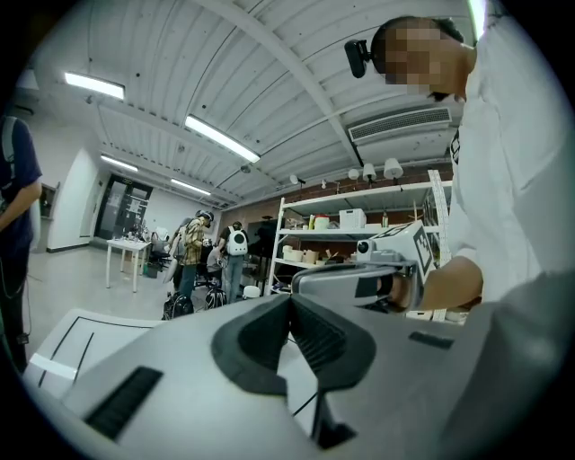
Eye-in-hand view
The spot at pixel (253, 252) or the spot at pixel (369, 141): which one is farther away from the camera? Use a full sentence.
Between the spot at pixel (253, 252) and the spot at pixel (369, 141), the greater distance from the camera belongs to the spot at pixel (253, 252).
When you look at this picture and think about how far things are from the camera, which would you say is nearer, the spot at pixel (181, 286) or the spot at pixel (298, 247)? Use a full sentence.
Between the spot at pixel (181, 286) and the spot at pixel (298, 247), the lens is nearest to the spot at pixel (181, 286).
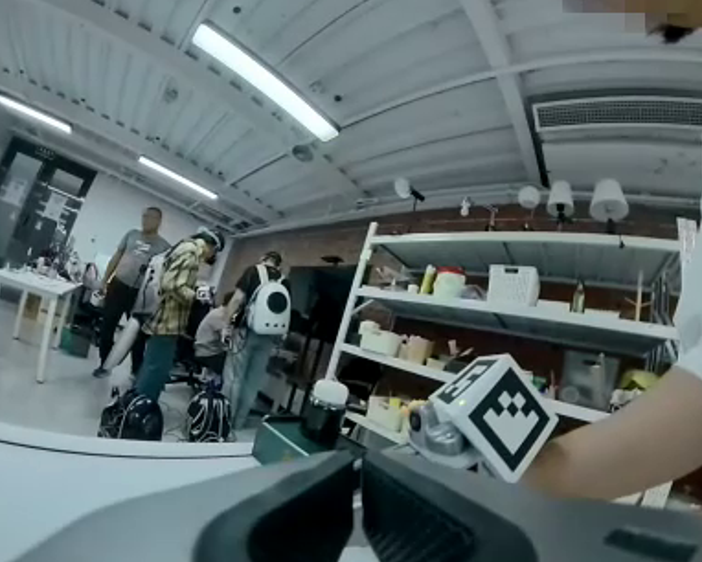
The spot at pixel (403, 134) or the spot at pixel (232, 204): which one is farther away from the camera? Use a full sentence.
Between the spot at pixel (403, 134) and the spot at pixel (232, 204), the greater distance from the camera belongs to the spot at pixel (232, 204).
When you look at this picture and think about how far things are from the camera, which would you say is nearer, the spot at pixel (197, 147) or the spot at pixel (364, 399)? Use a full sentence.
Between the spot at pixel (197, 147) and the spot at pixel (364, 399), the lens is nearest to the spot at pixel (364, 399).
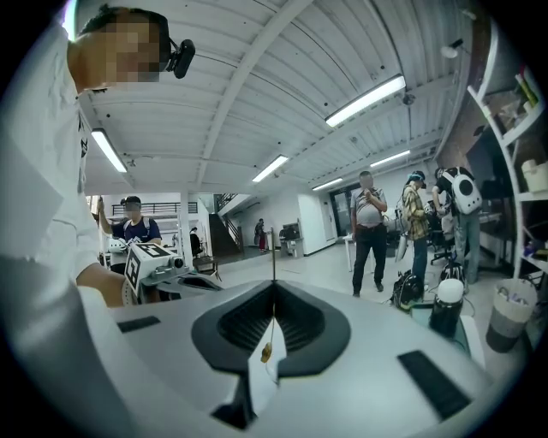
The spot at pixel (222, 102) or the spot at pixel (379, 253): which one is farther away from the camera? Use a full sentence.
Between the spot at pixel (222, 102) and the spot at pixel (379, 253), the greater distance from the camera belongs to the spot at pixel (379, 253).
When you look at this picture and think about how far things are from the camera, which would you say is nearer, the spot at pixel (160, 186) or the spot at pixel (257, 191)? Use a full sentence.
Between the spot at pixel (160, 186) and the spot at pixel (257, 191), the lens is nearest to the spot at pixel (160, 186).
